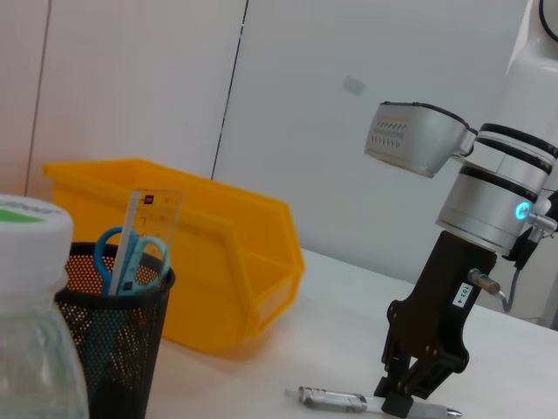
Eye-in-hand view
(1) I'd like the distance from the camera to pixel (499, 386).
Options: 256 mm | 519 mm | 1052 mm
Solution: 519 mm
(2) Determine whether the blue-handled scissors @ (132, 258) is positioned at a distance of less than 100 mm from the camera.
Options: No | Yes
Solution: No
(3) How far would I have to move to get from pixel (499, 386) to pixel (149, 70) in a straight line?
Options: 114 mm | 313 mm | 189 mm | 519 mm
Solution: 519 mm
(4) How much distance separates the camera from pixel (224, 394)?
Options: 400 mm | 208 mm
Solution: 400 mm
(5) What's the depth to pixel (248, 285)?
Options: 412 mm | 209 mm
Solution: 412 mm
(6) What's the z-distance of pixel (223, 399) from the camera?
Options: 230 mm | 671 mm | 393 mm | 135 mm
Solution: 393 mm
